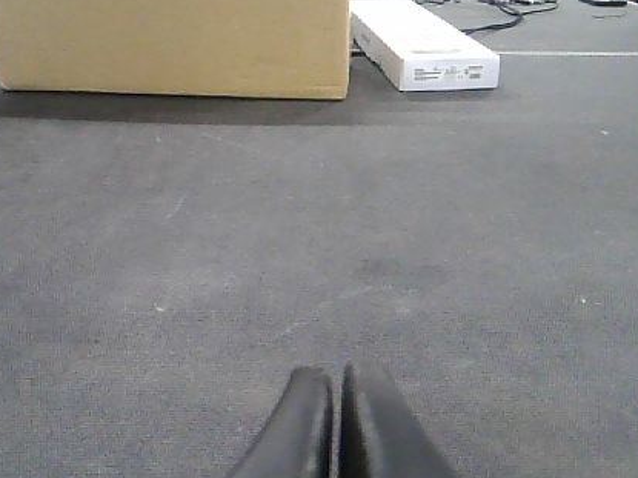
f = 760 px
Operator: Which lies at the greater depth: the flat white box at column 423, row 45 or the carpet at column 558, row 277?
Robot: the flat white box
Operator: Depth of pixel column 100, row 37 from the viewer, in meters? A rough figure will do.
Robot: 0.97 m
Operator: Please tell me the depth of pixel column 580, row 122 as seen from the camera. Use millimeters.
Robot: 904 mm
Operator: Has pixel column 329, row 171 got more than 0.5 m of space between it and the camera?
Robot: yep
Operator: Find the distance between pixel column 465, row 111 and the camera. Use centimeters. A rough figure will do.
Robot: 95 cm
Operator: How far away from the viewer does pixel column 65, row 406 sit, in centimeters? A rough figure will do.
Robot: 40 cm
